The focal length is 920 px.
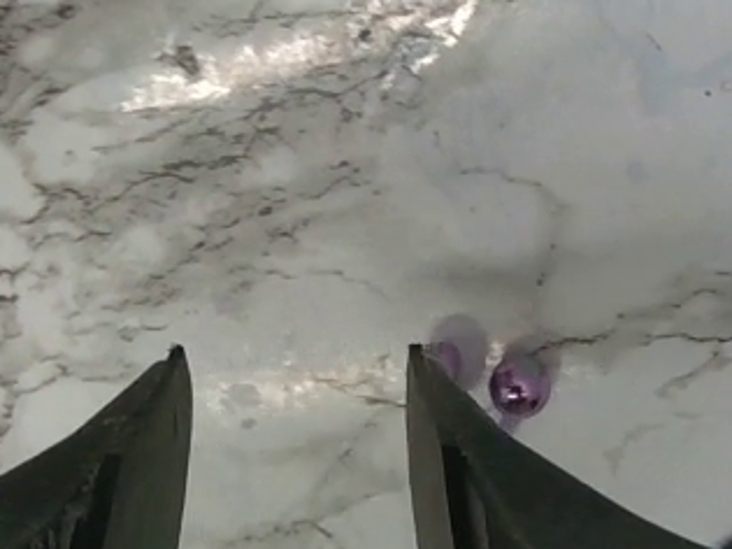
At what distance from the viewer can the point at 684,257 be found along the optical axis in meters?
0.18

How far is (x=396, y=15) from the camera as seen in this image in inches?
7.28

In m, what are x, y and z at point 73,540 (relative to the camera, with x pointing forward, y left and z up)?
(0.080, 0.026, -0.024)

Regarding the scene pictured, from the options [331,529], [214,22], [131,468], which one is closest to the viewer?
[131,468]

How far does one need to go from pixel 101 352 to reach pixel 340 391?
0.07 m

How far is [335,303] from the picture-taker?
8.10 inches

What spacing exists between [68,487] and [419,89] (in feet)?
0.39

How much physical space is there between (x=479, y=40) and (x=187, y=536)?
14.5cm

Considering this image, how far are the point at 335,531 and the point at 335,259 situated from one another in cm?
6.8

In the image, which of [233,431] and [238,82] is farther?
[233,431]

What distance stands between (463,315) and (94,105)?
9.9 cm

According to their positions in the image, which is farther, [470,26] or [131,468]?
[470,26]

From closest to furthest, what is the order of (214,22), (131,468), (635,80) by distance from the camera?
1. (131,468)
2. (635,80)
3. (214,22)

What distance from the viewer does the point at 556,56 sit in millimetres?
177

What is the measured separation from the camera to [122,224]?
0.717 ft

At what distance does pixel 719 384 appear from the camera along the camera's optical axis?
7.23 inches

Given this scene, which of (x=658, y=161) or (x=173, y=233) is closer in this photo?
(x=658, y=161)

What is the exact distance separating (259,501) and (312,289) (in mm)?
58

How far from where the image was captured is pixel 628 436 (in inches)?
7.56

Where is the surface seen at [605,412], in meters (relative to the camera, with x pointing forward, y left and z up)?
(0.192, -0.050, -0.029)

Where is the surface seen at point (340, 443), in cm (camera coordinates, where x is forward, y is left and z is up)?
(21.5, 0.6, -3.9)

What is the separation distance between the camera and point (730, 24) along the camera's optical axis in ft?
0.55

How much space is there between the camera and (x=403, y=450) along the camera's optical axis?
0.689ft
